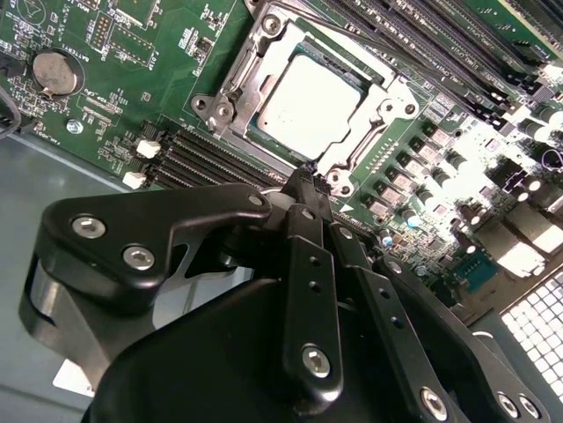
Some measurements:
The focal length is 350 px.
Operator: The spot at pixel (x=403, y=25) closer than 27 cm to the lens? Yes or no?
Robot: yes
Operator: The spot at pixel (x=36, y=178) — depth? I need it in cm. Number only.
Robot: 19.6
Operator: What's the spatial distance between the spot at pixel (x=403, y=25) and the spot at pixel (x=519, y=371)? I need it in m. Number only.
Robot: 0.188
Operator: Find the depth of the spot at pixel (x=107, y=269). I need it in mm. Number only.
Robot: 66
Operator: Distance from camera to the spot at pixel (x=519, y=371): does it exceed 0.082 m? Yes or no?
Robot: yes
